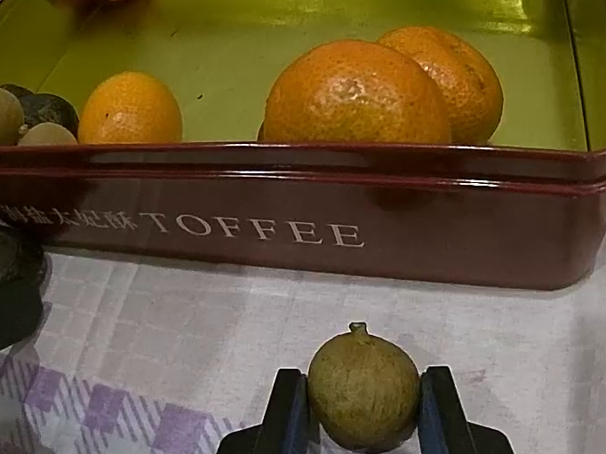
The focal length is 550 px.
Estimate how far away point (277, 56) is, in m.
0.203
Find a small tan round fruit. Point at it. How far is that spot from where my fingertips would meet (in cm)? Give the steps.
Where the fingertips would meet: pixel (363, 397), depth: about 12.9 cm
Small tan round fruit: pixel (362, 382), depth: about 11.0 cm
Ahead = object depth - fingertip depth = 11.0 - 12.9 = -1.9 cm
Right of the fingertips: about 0.0 cm
Down from the fingertips: about -0.9 cm
Total distance = sqrt(ahead^2 + right^2 + down^2) = sqrt((-1.9)^2 + 0.0^2 + (-0.9)^2) = 2.1 cm
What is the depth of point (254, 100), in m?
0.191
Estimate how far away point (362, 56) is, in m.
0.111
